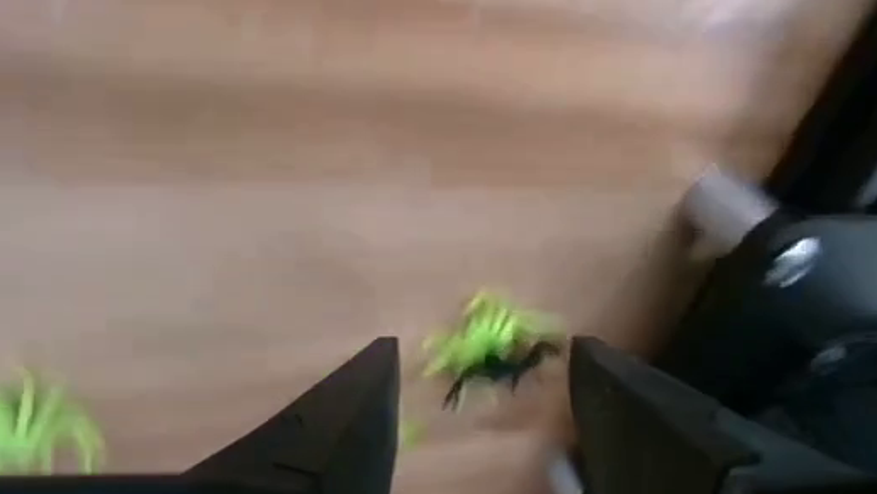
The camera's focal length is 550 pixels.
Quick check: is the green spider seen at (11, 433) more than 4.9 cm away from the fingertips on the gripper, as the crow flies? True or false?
True

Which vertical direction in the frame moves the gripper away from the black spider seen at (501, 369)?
up

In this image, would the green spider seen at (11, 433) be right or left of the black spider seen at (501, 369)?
left

